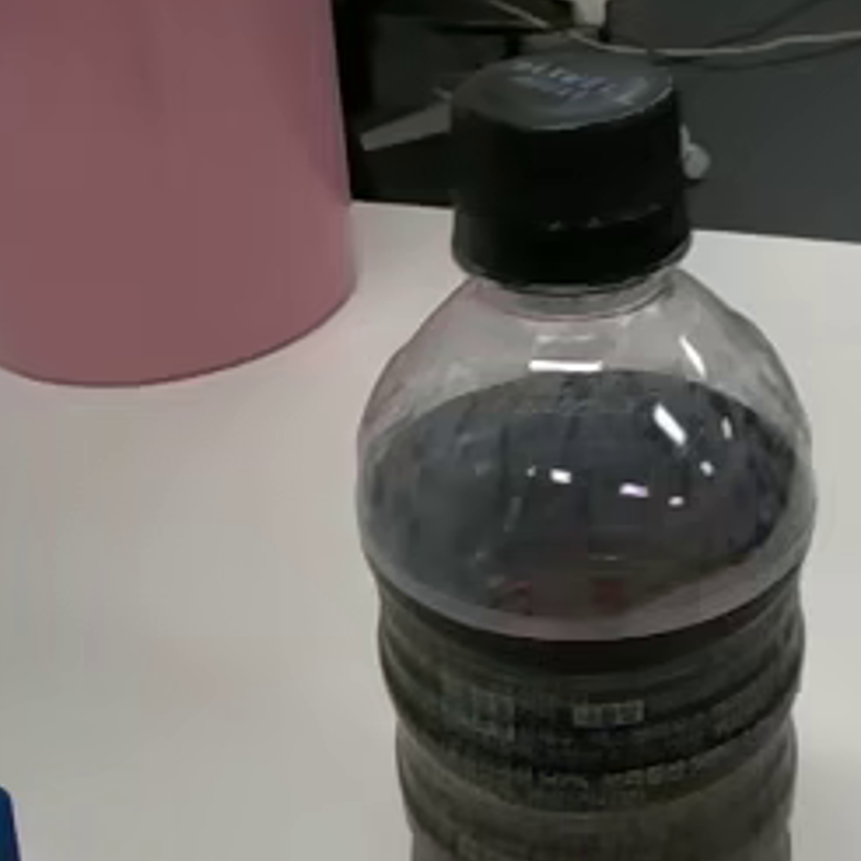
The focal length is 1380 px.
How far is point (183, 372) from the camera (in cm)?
48.0
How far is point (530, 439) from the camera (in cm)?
18.1
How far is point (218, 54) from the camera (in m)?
0.432
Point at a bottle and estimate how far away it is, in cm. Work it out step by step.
Position in the image: (589, 642)
Endpoints: (376, 586), (799, 586)
Size in pixels = 799 - 376 = 423 px
True size ≈ 6.1 cm
Distance from the camera = focal length * true size / size in pixels = 1380 * 6.1 / 423 = 19.9 cm
